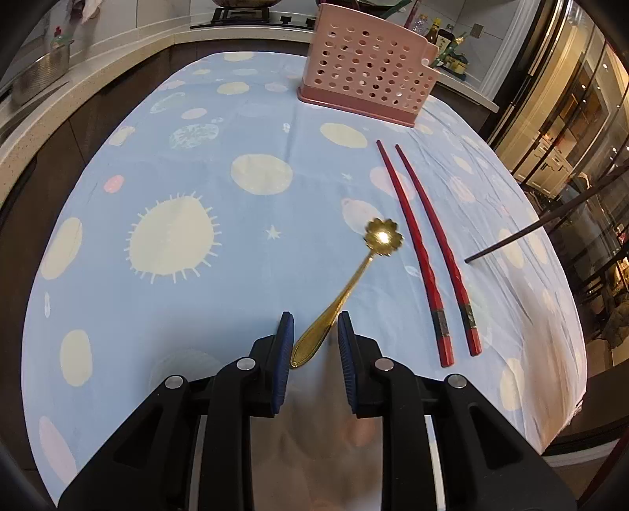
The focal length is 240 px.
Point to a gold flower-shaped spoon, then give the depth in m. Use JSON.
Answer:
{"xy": [346, 289], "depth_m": 0.144}

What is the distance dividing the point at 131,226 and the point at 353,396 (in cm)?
16.6

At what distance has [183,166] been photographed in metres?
0.169

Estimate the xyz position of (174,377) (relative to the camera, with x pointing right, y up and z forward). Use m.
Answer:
(-0.049, -0.042, 0.066)

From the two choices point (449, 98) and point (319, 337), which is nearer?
point (319, 337)

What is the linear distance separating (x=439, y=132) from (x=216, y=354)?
1.433 ft

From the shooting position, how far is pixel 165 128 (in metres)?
0.193

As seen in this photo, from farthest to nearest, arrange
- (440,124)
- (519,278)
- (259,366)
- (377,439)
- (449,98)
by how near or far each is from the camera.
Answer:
(449,98) > (440,124) > (519,278) > (377,439) > (259,366)

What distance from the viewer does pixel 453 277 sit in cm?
16.7

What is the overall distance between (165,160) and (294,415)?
0.692 feet

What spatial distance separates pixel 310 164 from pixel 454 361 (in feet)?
0.628

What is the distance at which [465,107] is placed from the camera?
74.9 cm

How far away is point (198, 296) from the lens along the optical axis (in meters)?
0.121

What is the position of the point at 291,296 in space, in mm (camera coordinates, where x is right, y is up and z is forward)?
(-13, -24, 134)

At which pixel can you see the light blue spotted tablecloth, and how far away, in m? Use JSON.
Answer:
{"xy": [177, 177], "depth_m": 0.161}

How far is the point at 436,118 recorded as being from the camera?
385mm

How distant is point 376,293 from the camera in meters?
0.147

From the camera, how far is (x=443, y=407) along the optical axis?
6.0 centimetres

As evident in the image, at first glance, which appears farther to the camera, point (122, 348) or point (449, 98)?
point (449, 98)
